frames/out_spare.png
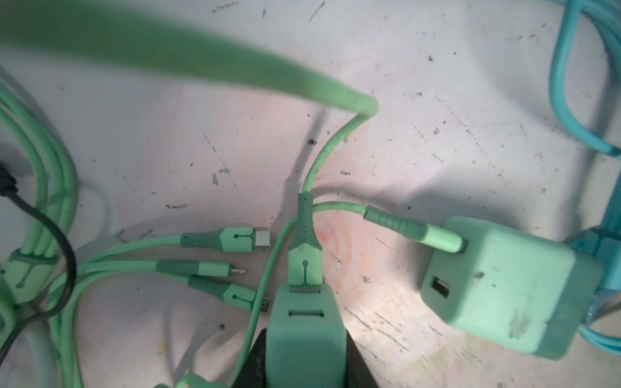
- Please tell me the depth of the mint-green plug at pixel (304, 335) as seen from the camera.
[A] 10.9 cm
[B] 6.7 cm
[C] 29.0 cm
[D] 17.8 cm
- B
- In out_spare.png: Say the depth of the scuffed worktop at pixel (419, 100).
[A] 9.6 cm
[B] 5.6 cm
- A
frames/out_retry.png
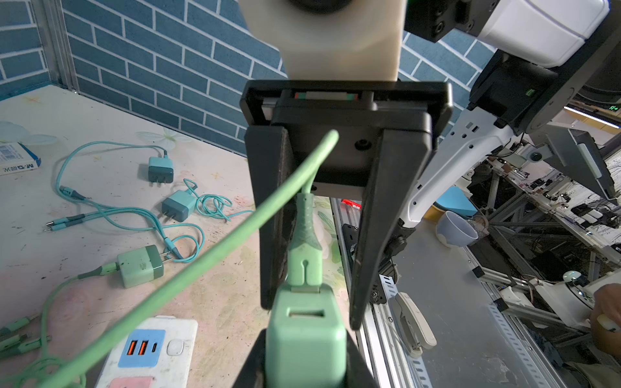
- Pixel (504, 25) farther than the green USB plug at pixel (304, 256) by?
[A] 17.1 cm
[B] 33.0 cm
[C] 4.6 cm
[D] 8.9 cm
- D
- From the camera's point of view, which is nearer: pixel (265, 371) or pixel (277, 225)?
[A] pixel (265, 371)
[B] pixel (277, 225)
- A
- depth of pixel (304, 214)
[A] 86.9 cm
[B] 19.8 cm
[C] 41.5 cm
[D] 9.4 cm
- D
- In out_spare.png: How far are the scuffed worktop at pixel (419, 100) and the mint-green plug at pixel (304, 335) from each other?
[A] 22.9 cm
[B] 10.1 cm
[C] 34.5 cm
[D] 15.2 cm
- B
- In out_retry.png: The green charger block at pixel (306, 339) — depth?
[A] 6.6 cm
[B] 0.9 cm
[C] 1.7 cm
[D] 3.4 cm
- A
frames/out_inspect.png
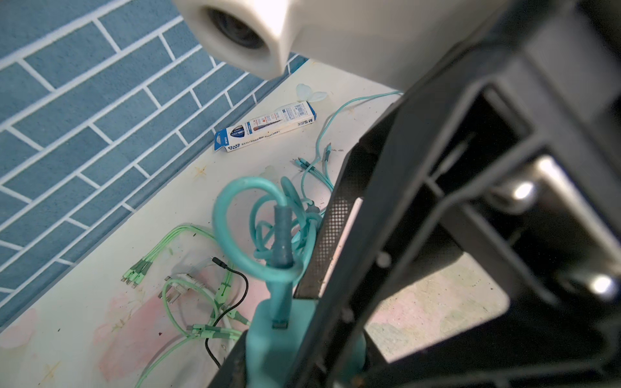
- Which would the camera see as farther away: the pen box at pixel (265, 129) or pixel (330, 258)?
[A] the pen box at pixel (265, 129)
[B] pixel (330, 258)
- A
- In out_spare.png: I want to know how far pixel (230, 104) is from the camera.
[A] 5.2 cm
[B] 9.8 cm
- B
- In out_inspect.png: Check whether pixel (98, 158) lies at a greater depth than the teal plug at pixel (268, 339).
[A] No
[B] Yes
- B
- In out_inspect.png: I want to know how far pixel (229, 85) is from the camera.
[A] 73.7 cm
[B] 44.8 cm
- B
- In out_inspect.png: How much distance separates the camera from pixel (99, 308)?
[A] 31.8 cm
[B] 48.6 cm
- A
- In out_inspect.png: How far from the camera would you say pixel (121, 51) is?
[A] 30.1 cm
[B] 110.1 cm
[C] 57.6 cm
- A
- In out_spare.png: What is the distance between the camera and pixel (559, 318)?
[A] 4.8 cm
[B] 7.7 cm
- B
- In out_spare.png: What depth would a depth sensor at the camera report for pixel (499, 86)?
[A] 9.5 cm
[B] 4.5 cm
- A
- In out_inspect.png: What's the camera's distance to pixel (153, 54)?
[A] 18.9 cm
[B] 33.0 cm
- B
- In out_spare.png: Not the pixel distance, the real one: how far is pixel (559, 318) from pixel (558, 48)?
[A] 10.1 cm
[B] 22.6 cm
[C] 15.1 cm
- A
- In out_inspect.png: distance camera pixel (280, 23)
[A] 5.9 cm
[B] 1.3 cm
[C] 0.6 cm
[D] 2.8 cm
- A
